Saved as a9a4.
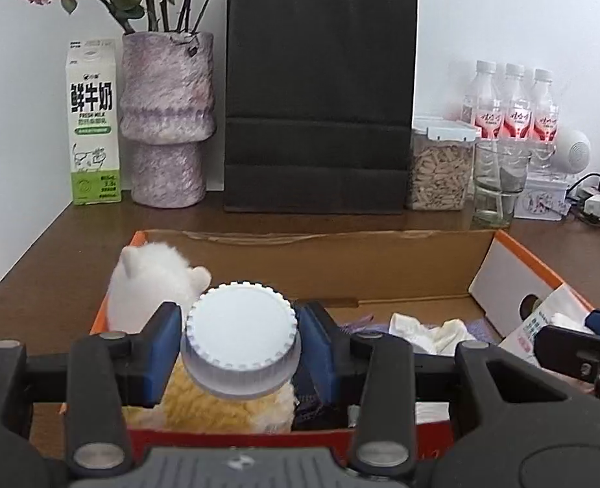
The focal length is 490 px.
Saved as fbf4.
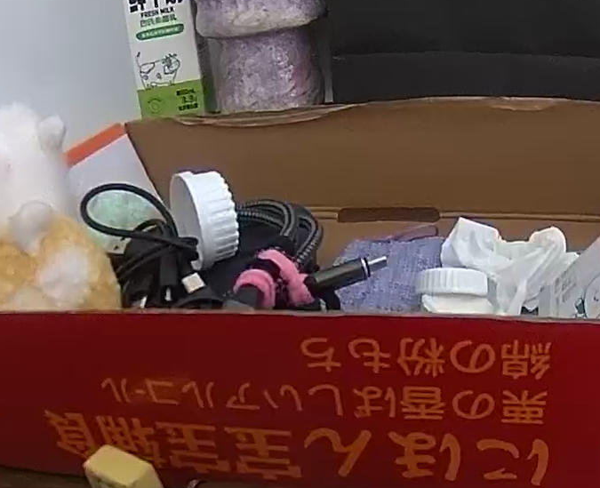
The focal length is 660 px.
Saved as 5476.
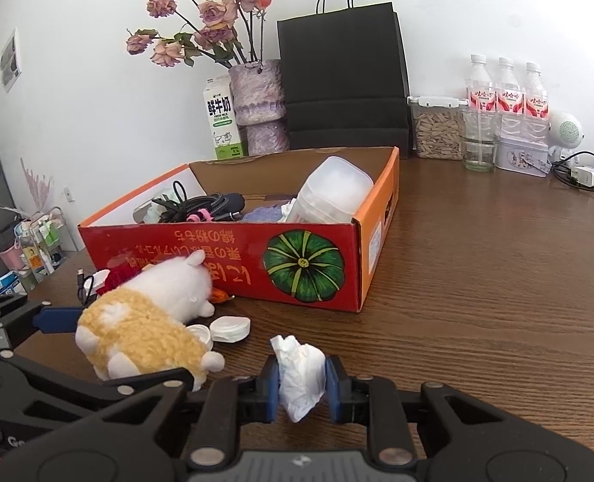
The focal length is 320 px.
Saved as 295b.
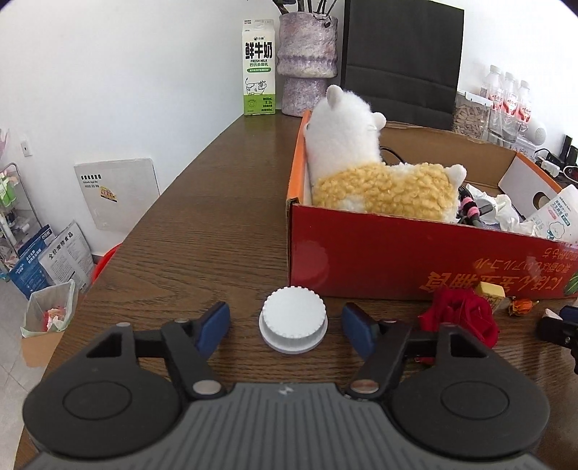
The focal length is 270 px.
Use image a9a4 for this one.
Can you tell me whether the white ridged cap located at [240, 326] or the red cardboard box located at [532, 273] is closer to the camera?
the white ridged cap

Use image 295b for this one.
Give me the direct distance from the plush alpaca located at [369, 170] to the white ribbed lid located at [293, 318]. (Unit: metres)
0.102 metres

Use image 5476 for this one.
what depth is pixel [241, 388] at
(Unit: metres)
0.092 metres

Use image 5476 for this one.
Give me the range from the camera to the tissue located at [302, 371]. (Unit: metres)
0.128 metres

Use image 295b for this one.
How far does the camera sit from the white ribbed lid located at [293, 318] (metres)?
0.147 metres

